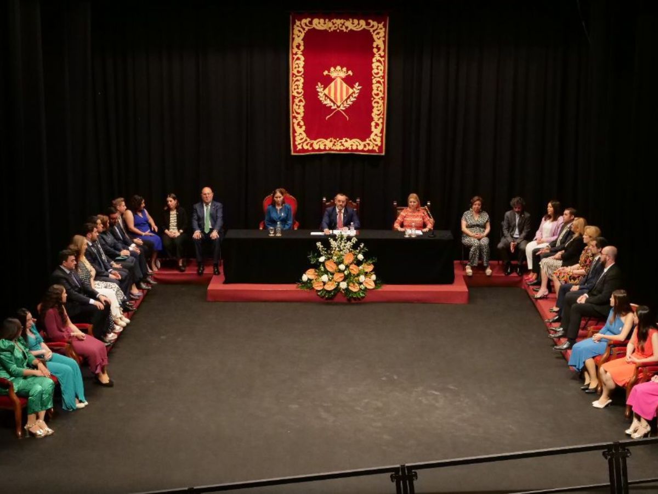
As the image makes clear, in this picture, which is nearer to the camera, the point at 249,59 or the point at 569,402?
the point at 569,402

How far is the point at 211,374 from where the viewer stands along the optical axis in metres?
8.06

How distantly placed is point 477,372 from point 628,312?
1.35 metres

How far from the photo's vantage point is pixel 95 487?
6.03 m

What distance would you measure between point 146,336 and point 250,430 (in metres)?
2.44

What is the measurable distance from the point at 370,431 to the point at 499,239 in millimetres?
5540

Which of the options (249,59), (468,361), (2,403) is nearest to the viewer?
(2,403)

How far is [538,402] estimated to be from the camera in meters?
7.46

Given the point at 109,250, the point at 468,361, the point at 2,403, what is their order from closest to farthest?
the point at 2,403 < the point at 468,361 < the point at 109,250

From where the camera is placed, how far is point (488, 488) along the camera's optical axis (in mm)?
6020

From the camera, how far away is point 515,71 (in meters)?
11.6

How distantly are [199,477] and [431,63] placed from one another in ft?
22.6

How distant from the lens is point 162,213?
12031mm

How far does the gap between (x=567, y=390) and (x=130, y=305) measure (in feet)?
14.5

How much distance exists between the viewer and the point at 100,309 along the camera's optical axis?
333 inches

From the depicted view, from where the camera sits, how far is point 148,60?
38.4 ft

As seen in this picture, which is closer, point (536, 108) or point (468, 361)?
point (468, 361)

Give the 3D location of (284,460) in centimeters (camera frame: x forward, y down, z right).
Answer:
(645, 141, -30)

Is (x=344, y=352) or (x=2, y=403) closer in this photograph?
(x=2, y=403)

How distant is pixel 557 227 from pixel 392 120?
2461mm

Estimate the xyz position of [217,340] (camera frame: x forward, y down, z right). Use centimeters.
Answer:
(894, 86, -102)

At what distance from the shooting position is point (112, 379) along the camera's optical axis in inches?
312

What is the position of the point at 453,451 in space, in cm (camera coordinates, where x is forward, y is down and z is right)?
(659, 138, 84)
